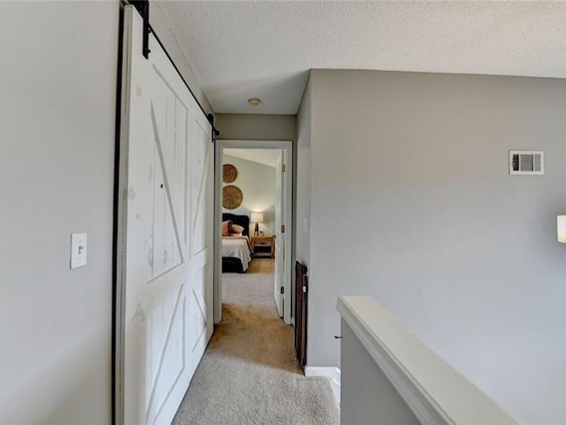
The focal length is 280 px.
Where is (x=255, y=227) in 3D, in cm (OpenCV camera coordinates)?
(-75, 42, 769)

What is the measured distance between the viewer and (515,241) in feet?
7.17

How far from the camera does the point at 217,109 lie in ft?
9.71

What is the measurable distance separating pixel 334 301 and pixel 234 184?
6.09m

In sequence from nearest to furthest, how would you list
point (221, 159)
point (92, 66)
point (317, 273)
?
point (92, 66) < point (317, 273) < point (221, 159)

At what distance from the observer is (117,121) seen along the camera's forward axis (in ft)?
3.60

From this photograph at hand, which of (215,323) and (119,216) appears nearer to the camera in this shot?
(119,216)

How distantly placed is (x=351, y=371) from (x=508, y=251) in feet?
6.13

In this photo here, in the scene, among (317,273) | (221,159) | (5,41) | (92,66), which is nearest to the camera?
(5,41)

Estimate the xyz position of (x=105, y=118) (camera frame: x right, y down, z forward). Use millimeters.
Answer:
(-653, -346, 1029)

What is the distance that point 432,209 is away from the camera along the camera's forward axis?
7.13 ft

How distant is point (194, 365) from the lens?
217 centimetres

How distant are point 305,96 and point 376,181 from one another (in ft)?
3.23

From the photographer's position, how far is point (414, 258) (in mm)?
2158

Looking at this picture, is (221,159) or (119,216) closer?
(119,216)

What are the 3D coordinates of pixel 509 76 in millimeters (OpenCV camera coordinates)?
(1793, -1076, 2202)

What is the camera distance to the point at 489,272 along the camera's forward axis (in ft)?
7.14

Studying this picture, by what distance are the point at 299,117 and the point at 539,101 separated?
1.99m

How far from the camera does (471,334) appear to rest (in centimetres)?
216

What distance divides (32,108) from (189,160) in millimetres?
1281

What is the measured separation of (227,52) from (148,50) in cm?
80

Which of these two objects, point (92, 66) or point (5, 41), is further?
point (92, 66)

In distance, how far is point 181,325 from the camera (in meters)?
1.88
